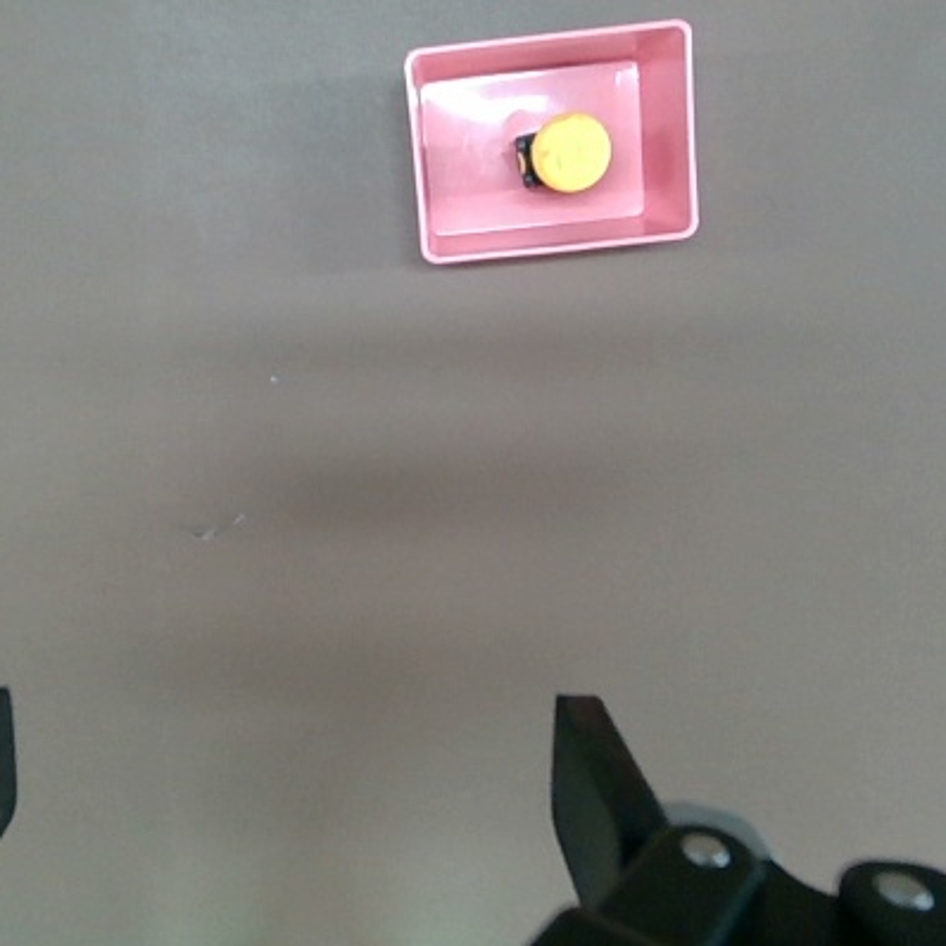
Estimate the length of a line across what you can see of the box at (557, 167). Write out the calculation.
Real span ≈ 11.5 cm
Edge pixels: (545, 37), (565, 252)
Apparent span = sqrt((565 - 545)^2 + (252 - 37)^2) = 216 px
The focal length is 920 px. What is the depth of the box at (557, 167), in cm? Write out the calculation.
Depth = focal length * real span / apparent span = 920 * 11.5 / 216 = 49.0 cm
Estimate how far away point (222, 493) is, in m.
0.59
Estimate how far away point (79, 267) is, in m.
0.56
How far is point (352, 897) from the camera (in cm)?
64.7
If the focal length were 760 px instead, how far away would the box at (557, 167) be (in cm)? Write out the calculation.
Depth = focal length * real span / apparent span = 760 * 11.5 / 216 = 40.5 cm
